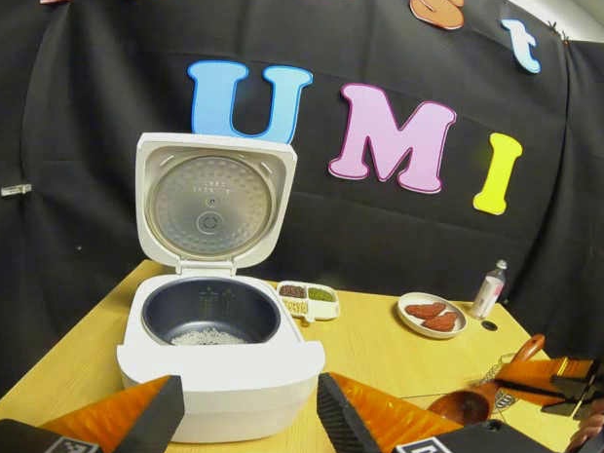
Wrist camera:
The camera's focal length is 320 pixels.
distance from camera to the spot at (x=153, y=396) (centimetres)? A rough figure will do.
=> 11 cm.
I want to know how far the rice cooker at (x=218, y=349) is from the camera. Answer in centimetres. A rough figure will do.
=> 29 cm.
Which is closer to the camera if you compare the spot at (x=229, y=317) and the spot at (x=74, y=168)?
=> The spot at (x=229, y=317).
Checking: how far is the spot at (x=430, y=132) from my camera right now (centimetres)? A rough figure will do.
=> 81 cm.
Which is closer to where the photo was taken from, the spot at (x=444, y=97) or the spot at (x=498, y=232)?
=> The spot at (x=444, y=97).
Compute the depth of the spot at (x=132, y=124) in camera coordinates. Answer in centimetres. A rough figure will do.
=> 71 cm.
